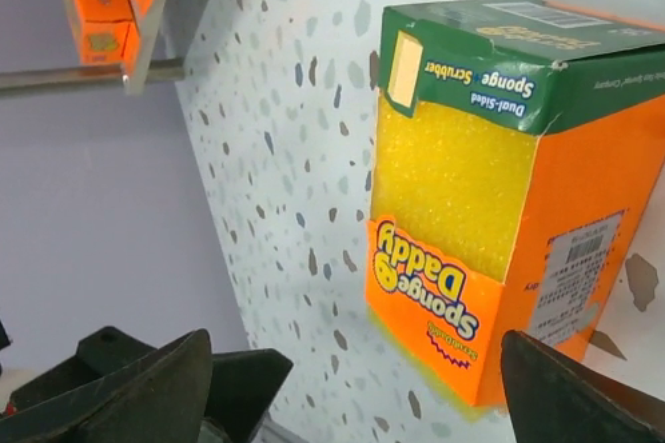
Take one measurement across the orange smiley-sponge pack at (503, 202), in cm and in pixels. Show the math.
Actual span ≈ 9.0 cm
Edge pixels: (374, 173), (633, 231)
Span in pixels = √((633 − 374)² + (231 − 173)²) = 265 px
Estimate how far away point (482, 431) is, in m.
0.291
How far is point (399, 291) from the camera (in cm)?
19.6
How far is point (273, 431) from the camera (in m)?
0.684
